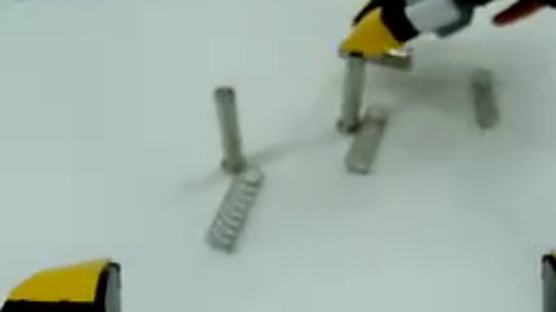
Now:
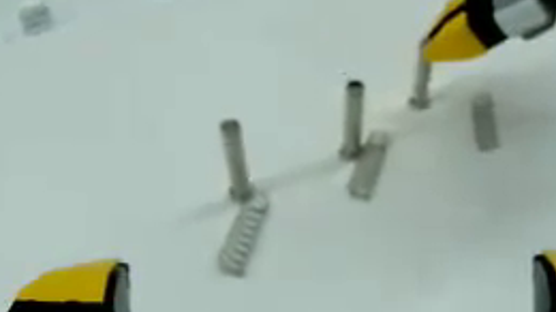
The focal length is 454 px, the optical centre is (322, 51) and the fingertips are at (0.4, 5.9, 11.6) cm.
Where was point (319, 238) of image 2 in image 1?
[315, 213]
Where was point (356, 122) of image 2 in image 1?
[354, 95]
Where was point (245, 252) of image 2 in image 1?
[237, 227]
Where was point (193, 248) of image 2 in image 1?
[184, 223]
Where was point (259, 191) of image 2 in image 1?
[253, 164]
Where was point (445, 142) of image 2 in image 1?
[444, 119]
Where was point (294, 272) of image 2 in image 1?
[289, 248]
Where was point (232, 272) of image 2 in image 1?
[224, 247]
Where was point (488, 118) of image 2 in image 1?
[488, 97]
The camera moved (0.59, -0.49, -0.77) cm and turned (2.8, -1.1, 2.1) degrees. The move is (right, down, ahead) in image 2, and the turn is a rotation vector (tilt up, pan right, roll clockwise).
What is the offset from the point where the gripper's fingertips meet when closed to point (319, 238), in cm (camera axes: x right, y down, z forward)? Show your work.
Same point in image 1: (315, 213)
Lens distortion: too large to triangulate
Depth by eye ≈ 24.8 cm
Right of the camera ≈ -0.2 cm
Down from the camera ≈ 10.9 cm
Offset = (right, down, depth) − fingertips = (-0.2, 10.9, 24.8) − (0.4, 5.9, 11.6) = (-0.6, 5.0, 13.2) cm
Is that point where the fingertips would close? no
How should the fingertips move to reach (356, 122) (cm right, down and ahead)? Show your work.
Same point in image 1: (354, 95)
Lens distortion: small
Without the rotation = (354, 95) rotated by (-2.8, 1.1, -2.1) degrees = (365, 116)
Parallax in x = 365 − 356 = 9 px, too small to triangulate
Depth by eye ≈ 28.9 cm
Right of the camera = (x − centre x) × depth ÷ focal length = (356 − 322) × 28.9 ÷ 454 = 2.2 cm
Down from the camera = (y − centre y) × depth ÷ focal length = (122 − 51) × 28.9 ÷ 454 = 4.5 cm
Offset = (right, down, depth) − fingertips = (2.2, 4.5, 28.9) − (0.4, 5.9, 11.6) = (1.8, -1.4, 17.3) cm
Is that point where the fingertips would close? no
